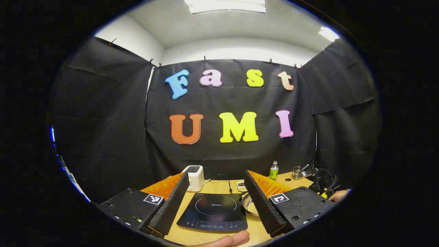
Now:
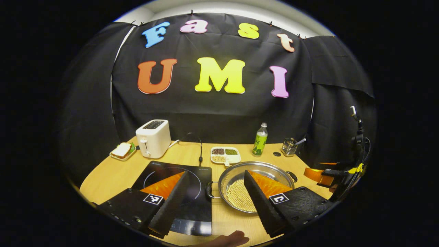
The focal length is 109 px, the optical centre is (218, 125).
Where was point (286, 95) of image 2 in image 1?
[291, 134]
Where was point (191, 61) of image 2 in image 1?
[214, 116]
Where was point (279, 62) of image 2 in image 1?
[282, 104]
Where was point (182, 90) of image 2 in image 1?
[210, 141]
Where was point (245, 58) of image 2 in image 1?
[256, 108]
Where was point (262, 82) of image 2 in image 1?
[271, 127]
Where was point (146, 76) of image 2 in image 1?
[179, 128]
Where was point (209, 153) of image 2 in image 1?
[236, 186]
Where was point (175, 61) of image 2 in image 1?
[202, 116]
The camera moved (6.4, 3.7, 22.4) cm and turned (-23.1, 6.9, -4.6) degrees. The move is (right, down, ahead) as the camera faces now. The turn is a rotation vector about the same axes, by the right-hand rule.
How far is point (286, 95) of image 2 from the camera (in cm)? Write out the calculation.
In image 1: (291, 134)
Lens distortion: too large to triangulate
Depth ≈ 71.0 cm
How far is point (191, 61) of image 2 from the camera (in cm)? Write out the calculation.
In image 1: (214, 116)
Lens distortion: too large to triangulate
Depth ≈ 62.2 cm
